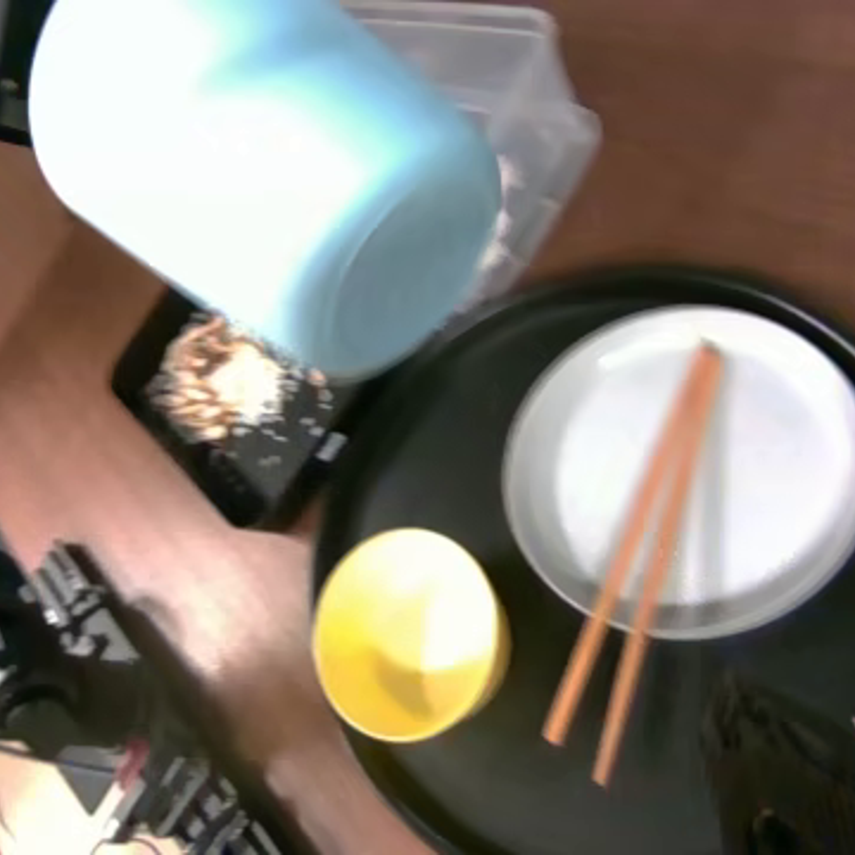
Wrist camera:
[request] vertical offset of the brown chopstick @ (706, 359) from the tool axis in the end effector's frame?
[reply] 7.7 centimeters down
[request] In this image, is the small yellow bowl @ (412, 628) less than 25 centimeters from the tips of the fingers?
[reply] No
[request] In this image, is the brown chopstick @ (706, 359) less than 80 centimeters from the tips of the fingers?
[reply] Yes
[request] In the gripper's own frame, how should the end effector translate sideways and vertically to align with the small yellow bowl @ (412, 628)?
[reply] 4.8 centimeters to the right, then 25.2 centimeters down
